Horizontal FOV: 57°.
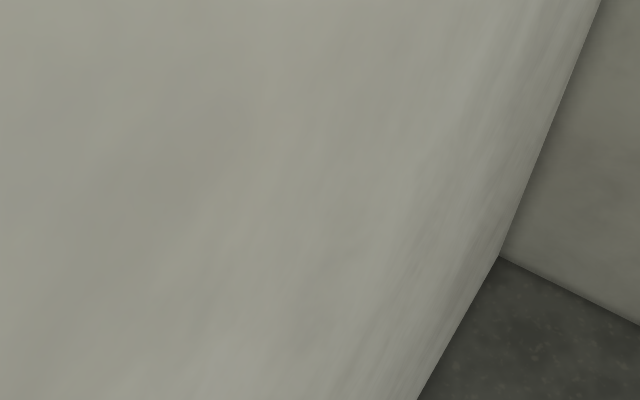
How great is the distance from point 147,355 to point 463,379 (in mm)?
1393

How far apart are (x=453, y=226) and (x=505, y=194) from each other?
1.339ft

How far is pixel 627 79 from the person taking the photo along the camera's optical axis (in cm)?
105.3

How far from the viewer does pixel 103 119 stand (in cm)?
13.9

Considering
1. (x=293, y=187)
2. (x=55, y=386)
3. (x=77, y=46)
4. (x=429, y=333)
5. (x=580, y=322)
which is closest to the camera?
(x=77, y=46)

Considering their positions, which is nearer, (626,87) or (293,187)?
(293,187)

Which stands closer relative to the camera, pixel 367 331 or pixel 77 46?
pixel 77 46

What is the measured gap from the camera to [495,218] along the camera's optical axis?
1.101 meters

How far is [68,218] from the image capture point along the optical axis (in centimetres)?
14.4

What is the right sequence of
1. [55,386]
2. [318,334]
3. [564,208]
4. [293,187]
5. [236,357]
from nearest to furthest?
[55,386] → [293,187] → [236,357] → [318,334] → [564,208]

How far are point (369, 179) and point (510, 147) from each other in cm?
54.2

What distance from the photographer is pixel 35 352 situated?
0.511 ft

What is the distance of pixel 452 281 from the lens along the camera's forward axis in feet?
3.120

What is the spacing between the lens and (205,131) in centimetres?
17.7

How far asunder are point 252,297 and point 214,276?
1.77 inches

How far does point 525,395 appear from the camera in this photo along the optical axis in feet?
4.750

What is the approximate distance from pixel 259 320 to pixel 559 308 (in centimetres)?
146.6

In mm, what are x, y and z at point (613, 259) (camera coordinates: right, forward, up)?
(699, 1411, -142)

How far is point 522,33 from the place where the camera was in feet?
1.737

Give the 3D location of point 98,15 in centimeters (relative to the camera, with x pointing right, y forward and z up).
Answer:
(-4.7, 12.5, 3.9)

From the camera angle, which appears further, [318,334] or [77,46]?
[318,334]

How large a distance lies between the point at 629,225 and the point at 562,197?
15.0 centimetres

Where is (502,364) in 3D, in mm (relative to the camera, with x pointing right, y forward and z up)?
(460, 1494, -415)
